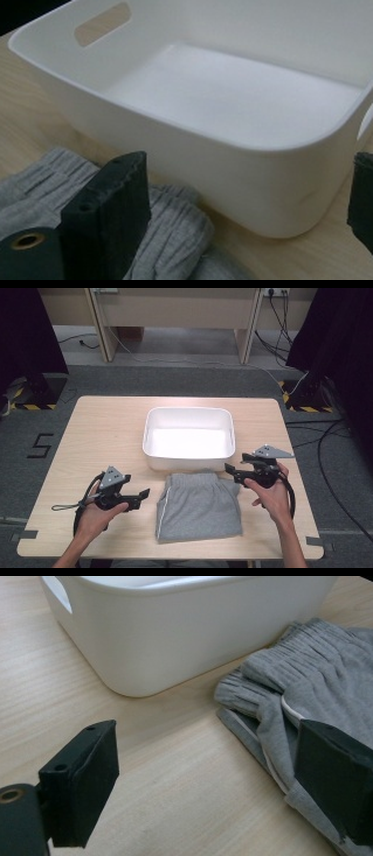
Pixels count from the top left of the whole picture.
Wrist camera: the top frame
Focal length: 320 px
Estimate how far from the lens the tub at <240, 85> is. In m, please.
The tub at <240, 85> sits about 0.318 m away.
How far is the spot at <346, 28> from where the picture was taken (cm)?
I'd say 25.8 cm.
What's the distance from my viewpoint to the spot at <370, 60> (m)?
It's about 0.256 m away.
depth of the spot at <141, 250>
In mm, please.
I'd estimate 175 mm.
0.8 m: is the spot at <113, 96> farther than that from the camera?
no
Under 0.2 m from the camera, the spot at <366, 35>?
no
